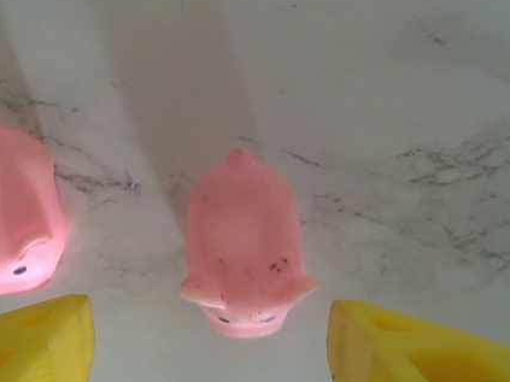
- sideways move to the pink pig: right: 0.3 in
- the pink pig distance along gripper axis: 1.0 in
